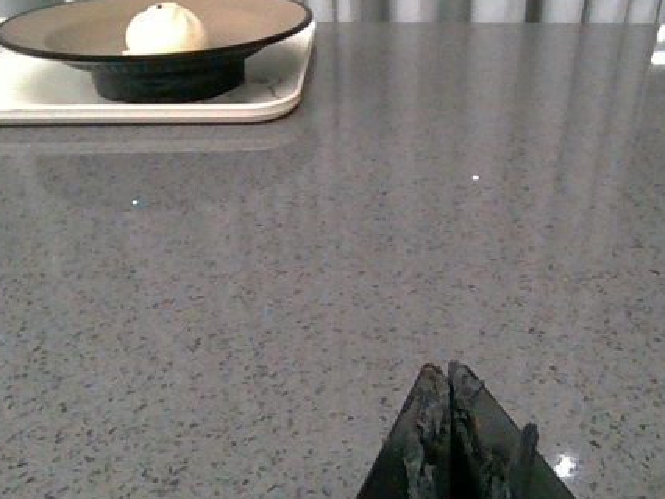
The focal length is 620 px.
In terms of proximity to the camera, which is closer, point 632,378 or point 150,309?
point 632,378

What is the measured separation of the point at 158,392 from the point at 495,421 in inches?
5.85

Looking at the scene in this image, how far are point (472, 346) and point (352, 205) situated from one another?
0.118 m

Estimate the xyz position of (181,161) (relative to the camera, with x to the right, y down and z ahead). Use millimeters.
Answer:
(-86, -51, 364)

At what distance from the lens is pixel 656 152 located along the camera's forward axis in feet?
1.173

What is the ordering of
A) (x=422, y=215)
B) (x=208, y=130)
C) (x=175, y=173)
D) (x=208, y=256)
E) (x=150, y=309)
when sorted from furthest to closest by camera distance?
(x=208, y=130)
(x=175, y=173)
(x=422, y=215)
(x=208, y=256)
(x=150, y=309)

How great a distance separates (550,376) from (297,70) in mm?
362

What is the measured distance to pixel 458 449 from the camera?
8.0cm

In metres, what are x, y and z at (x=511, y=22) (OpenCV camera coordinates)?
(0.195, -0.248, 0.660)

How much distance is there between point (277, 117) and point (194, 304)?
0.205m

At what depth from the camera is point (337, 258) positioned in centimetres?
27.1

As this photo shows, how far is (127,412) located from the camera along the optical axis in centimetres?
20.0

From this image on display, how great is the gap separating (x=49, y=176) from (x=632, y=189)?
31.7cm

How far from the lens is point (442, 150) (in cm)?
37.0

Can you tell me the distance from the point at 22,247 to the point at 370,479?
26.0 centimetres

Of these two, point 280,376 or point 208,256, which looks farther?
point 208,256

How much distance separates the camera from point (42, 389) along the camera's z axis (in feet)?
0.692

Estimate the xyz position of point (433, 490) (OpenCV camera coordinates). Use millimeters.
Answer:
(12, 28, 71)

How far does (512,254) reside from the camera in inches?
10.60

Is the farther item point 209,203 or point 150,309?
point 209,203

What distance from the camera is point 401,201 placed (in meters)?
0.315

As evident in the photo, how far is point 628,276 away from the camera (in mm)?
252

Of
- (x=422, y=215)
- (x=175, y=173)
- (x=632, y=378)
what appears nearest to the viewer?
(x=632, y=378)
